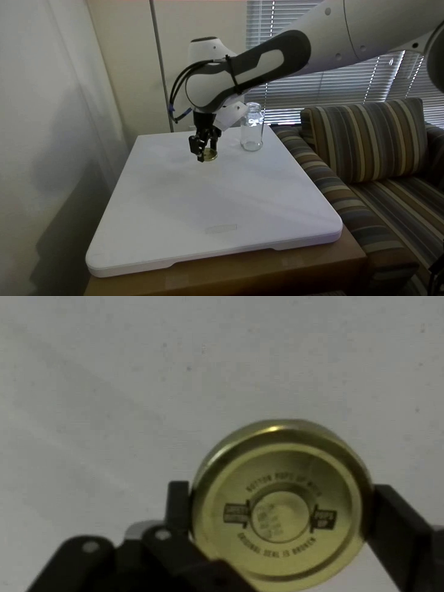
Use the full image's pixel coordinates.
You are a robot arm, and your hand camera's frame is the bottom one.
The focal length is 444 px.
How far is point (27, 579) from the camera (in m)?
0.249
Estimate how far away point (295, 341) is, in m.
0.184
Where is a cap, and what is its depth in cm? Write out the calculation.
Position in the image: (292, 566)
Opposite edges: (209, 452), (357, 553)
Size in pixels = √((357 - 209)² + (553 - 452)²) = 179 px
Actual size ≈ 6.7 cm
Distance = focal length × actual size / size in pixels = 444 × 6.7 / 179 = 16.6 cm
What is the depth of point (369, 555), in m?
0.228
